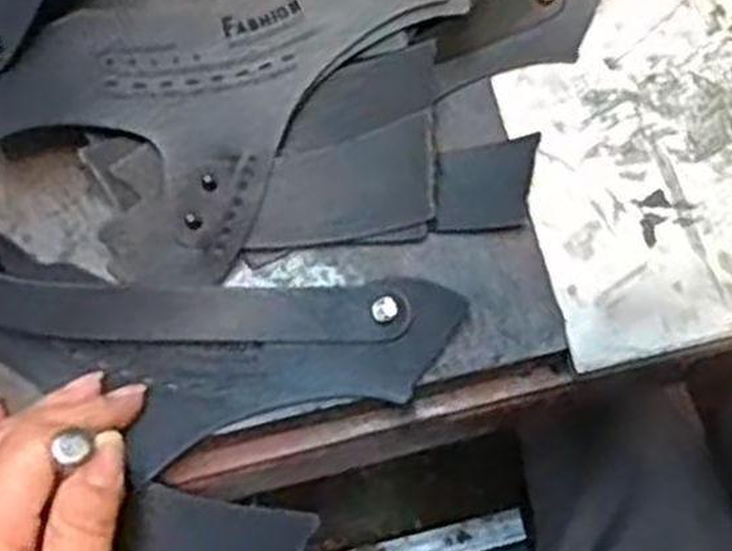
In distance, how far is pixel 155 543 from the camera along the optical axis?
1.398 feet

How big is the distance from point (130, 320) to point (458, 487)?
21.30 inches

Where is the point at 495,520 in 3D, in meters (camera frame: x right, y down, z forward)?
(0.115, 0.212, 0.889)

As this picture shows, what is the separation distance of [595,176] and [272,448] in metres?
0.192

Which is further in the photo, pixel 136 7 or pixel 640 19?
pixel 640 19

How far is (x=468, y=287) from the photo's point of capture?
45.2 centimetres

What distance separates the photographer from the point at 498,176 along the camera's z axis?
0.466 m

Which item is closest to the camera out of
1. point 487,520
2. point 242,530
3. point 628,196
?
point 242,530

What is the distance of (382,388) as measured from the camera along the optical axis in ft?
1.431

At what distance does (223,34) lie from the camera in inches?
17.78

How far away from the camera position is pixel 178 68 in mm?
452

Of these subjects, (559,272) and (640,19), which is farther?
(640,19)

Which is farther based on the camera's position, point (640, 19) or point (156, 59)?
point (640, 19)

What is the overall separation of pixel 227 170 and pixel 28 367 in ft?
0.380

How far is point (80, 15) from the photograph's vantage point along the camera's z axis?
0.447 meters

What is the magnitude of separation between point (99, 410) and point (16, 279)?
0.069m

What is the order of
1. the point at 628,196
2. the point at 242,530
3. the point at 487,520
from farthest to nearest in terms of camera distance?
1. the point at 487,520
2. the point at 628,196
3. the point at 242,530

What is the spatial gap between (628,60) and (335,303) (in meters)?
0.194

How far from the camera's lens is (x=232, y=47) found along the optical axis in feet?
1.484

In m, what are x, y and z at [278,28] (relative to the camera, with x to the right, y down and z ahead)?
(-0.039, -0.111, 0.452)

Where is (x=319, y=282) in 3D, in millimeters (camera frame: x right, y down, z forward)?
(-20, 2, 458)

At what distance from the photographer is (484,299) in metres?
0.450

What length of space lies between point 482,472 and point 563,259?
506mm
